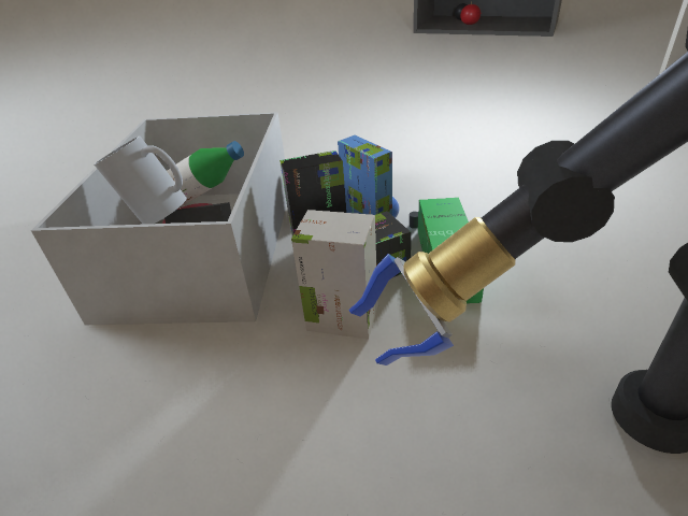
| range to the box at 367,176 | 743 millimeters |
| the mug at 143,180 distance to camera | 656 millimeters |
| point 462,149 depth from viewpoint | 1083 millimeters |
